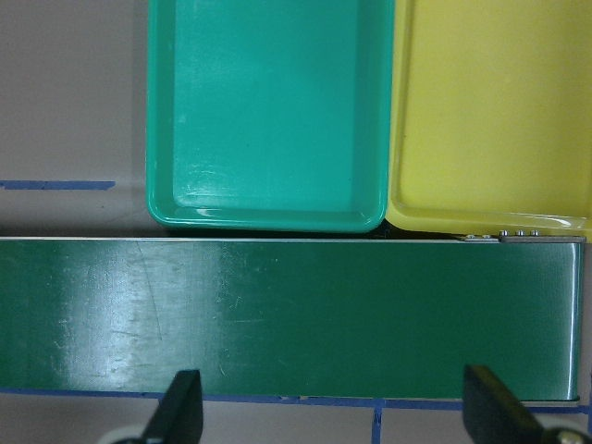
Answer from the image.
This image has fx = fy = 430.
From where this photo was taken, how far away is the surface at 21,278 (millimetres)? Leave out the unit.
415
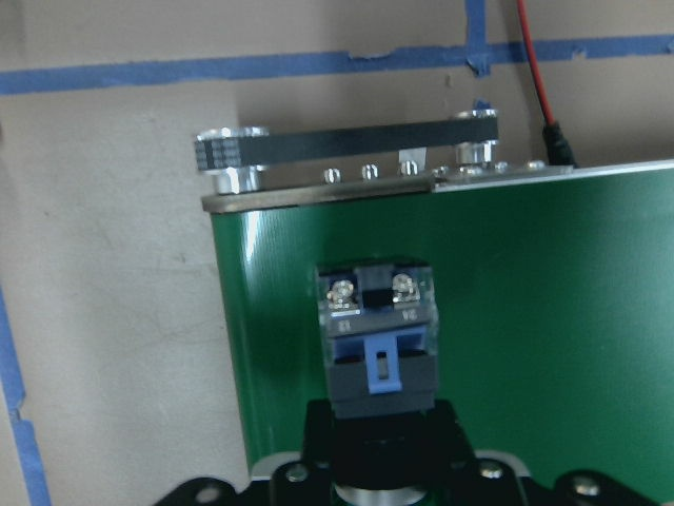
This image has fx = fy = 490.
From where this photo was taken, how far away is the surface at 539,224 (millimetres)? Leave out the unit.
180
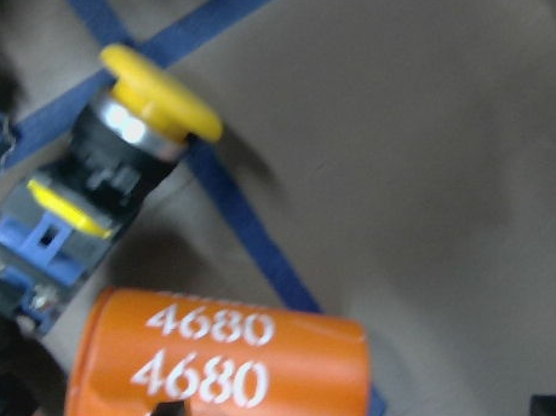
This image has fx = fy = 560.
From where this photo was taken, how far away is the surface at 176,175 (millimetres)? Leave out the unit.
185
